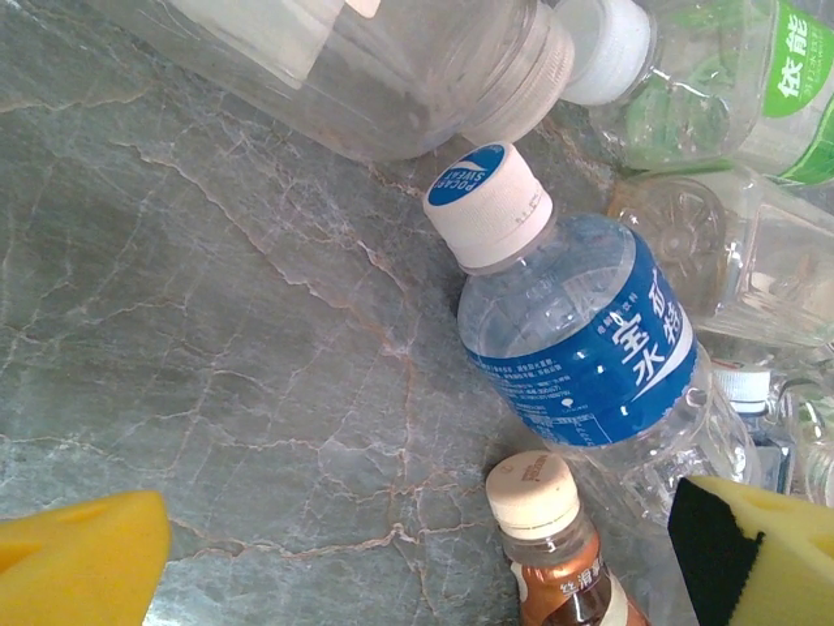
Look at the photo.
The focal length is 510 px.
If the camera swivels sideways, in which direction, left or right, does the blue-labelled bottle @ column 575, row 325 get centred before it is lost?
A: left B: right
B

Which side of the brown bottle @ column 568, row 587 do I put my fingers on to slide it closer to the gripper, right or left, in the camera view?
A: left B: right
B

